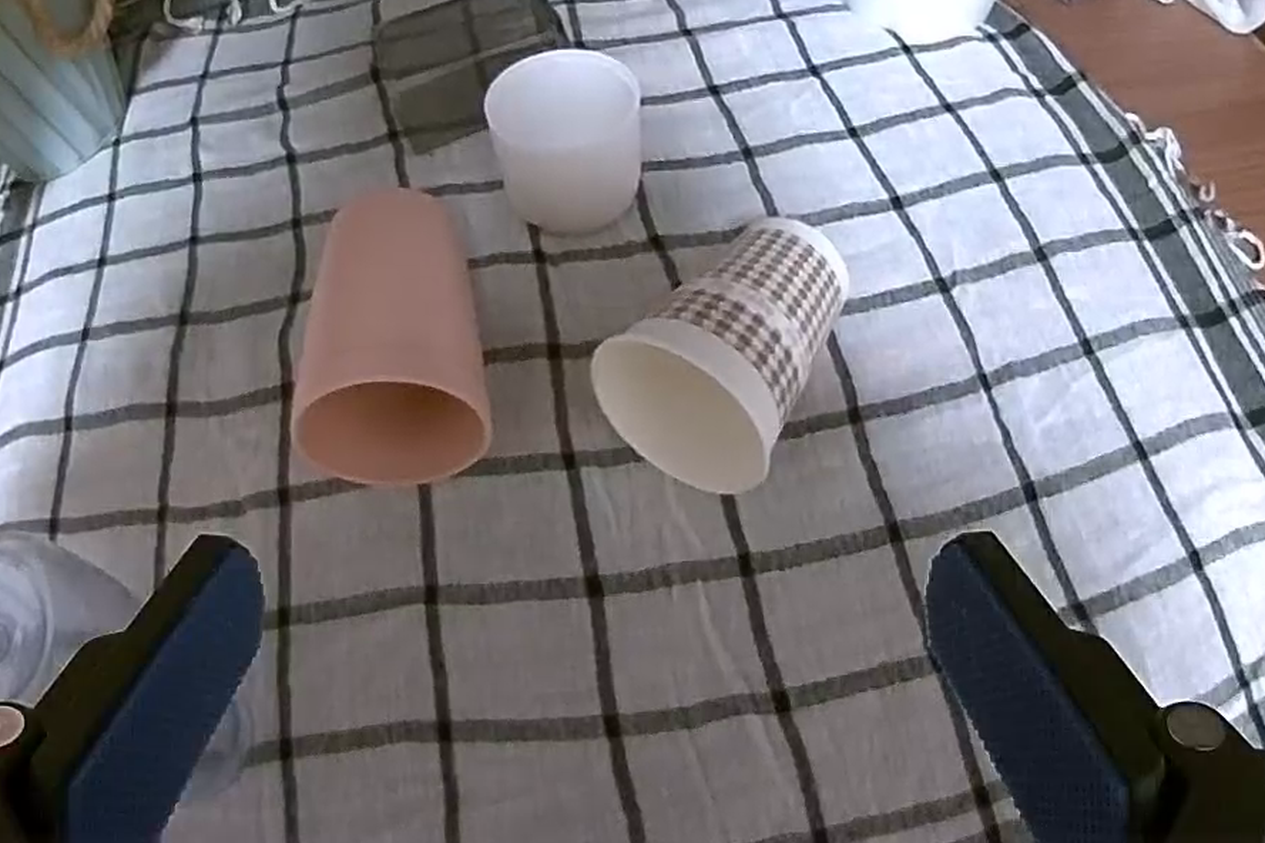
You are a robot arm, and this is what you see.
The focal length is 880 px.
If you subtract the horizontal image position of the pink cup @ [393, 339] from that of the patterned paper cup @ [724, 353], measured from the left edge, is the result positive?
Yes.
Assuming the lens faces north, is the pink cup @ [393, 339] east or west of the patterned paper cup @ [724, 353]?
West.
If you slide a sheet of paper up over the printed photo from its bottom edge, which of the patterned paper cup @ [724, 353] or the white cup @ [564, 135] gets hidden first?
The patterned paper cup.
